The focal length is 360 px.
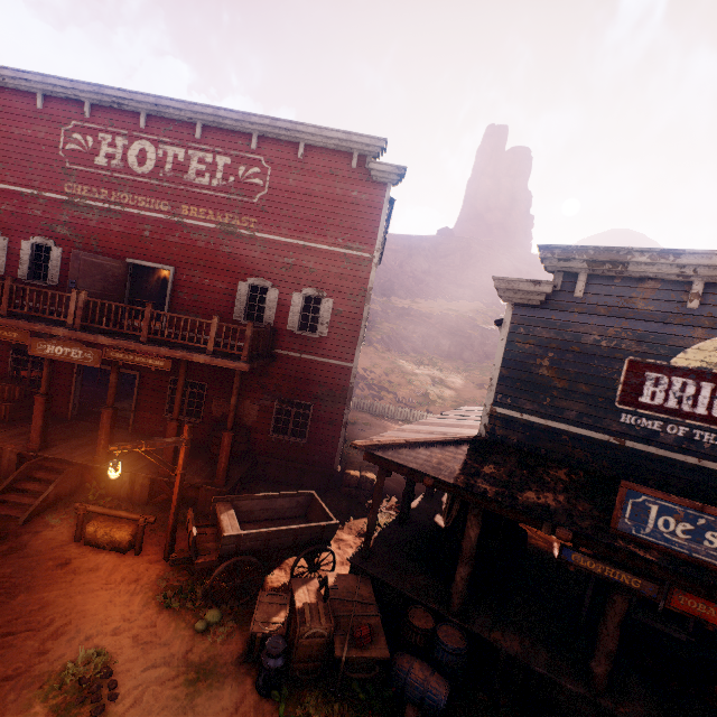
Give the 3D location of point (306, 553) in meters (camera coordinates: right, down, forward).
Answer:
(-1.21, 4.54, 8.32)

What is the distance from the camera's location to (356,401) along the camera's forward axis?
28.9 meters

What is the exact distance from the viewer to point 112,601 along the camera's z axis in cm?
729

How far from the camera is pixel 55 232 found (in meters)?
13.0

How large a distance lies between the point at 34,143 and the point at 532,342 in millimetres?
17831

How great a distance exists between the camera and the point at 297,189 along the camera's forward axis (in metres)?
12.8

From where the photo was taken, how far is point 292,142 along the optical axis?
12664 millimetres

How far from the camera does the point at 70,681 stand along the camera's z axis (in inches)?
223

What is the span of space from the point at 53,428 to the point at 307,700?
1214cm

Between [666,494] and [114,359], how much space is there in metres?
12.6

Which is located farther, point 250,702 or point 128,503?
point 128,503

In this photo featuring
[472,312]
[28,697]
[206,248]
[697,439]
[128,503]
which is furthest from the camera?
[472,312]

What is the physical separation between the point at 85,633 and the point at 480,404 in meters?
30.0

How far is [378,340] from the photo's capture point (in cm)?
4472

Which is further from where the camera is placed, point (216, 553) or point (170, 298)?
point (170, 298)

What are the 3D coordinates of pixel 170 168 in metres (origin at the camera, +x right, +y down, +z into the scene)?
(-6.69, -6.77, 12.78)

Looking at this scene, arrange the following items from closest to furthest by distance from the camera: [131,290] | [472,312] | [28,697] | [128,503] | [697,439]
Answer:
[28,697]
[697,439]
[128,503]
[131,290]
[472,312]

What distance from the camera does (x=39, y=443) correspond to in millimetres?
10742

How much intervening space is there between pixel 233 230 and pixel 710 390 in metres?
13.8

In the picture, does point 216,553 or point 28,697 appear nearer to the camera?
point 28,697

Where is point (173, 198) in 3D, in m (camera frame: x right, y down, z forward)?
(-6.65, -5.73, 12.86)

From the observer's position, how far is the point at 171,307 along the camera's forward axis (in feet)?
43.1

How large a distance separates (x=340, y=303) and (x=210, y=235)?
526 cm
